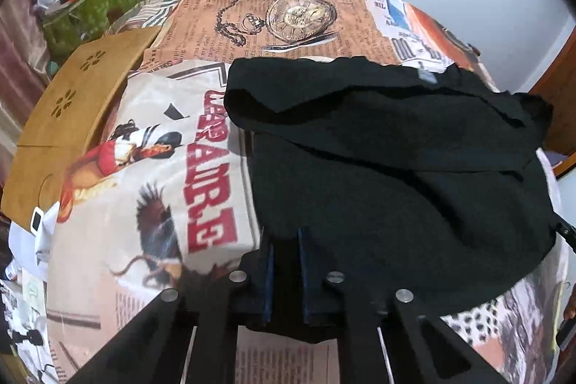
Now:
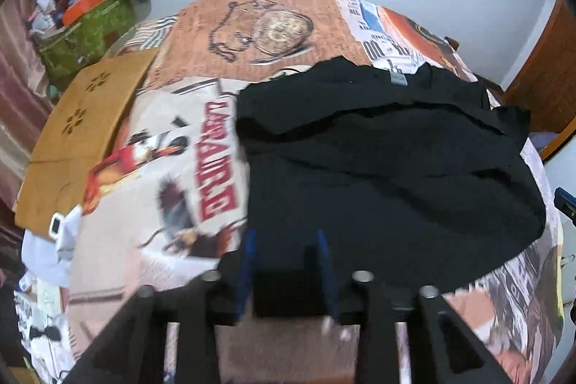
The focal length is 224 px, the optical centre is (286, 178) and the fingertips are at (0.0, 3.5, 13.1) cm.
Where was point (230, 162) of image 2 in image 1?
[228, 175]
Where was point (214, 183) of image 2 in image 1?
[207, 203]
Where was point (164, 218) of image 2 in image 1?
[142, 244]
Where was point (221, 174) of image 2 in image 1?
[216, 191]
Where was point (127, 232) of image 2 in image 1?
[100, 255]
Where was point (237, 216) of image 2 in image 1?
[234, 253]
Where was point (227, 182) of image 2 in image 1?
[222, 204]
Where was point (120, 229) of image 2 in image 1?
[93, 250]
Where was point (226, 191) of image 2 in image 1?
[220, 217]
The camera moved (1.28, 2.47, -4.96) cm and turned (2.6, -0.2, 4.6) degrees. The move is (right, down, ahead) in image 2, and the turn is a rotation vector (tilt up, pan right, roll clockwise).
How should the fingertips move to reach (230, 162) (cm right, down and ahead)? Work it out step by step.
Same point in image 1: (228, 175)
Lens distortion: small
Corrected for the turn = (228, 175) rotated by (-2.6, 0.2, -4.6) degrees = (229, 190)
Disparity in y = 190 - 162 = 28 px
Pixels from centre = 190 - 178 = 12 px
Depth = (focal length · move down - pixels from centre · move ahead) / disparity = (224 · 2.47 - 12 · (-4.96)) / 28 = (553.28 - (-59.52)) / 28 = 612.8 / 28 = 21.9 cm
Right of the camera ≈ -5.7 cm
Down from the camera ≈ -1.6 cm
From the fingertips = (right, down, depth) - fingertips = (-5.7, -1.6, 21.9) - (0.0, 3.5, 13.1) = (-5.7, -5.1, 8.8) cm
Would closing now pinch that exact spot? no
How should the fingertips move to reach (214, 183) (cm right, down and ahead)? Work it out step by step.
Same point in image 1: (207, 203)
Lens distortion: small
Corrected for the turn = (207, 203) rotated by (-2.6, 0.2, -4.6) degrees = (210, 220)
Disparity in y = 220 - 183 = 37 px
Pixels from centre = 220 - 178 = 42 px
Depth = (focal length · move down - pixels from centre · move ahead) / disparity = (224 · 2.47 - 42 · (-4.96)) / 37 = (553.28 - (-208.32)) / 37 = 761.6 / 37 = 20.6 cm
Right of the camera ≈ -6.8 cm
Down from the camera ≈ 0.4 cm
From the fingertips = (right, down, depth) - fingertips = (-6.8, 0.4, 20.6) - (0.0, 3.5, 13.1) = (-6.8, -3.1, 7.5) cm
Would closing now pinch that exact spot? no
